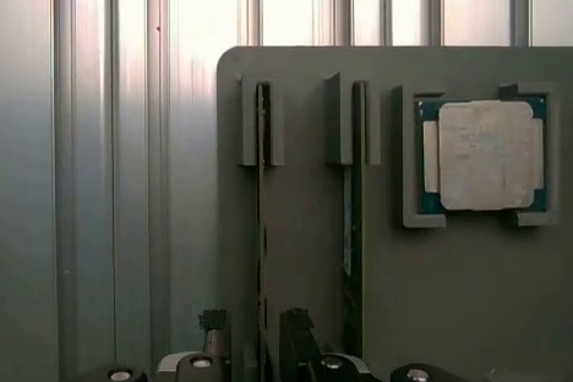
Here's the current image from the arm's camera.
The way the square silver processor chip must go, vertically in the frame, to land at the ram is down.
Vertical direction of the square silver processor chip from the grey holder at [312, 268] in the frame: up
Moving the ram over to the square silver processor chip requires a horizontal shift in the frame to the right.
The square silver processor chip, when compared with the grey holder at [312, 268] in the photo, sits on the right.
